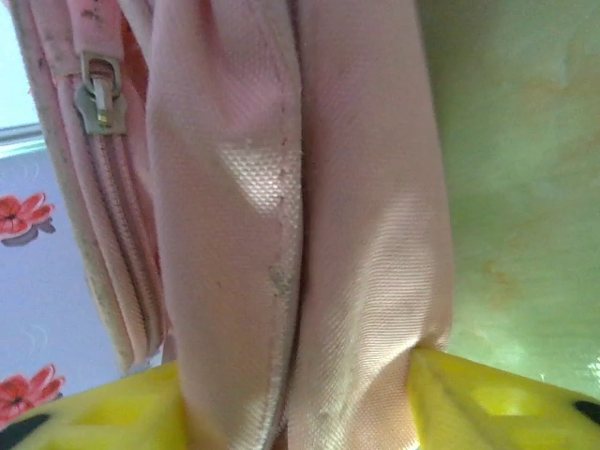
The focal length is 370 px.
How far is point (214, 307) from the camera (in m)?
0.07
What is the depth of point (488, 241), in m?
0.10
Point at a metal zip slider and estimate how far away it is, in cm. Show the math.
Location: (100, 103)
Endpoints: (100, 55), (100, 134)
Size in pixels = 134 - 55 = 79 px
True size: about 2.2 cm
Depth = focal length * true size / size in pixels = 370 * 2.2 / 79 = 10.3 cm
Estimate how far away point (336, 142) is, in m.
0.07
